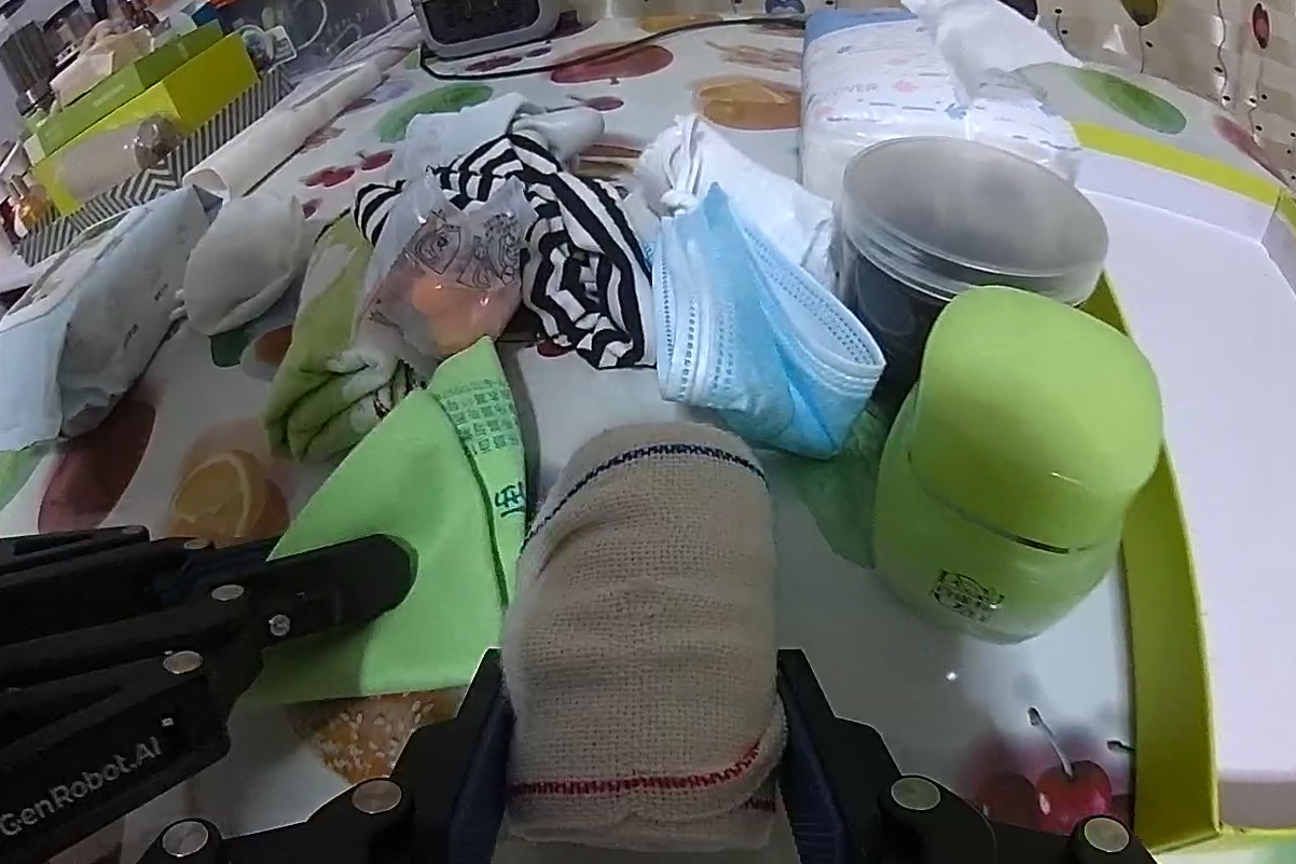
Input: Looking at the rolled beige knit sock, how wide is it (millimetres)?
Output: About 44 mm
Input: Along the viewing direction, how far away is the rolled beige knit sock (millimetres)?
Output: About 101 mm
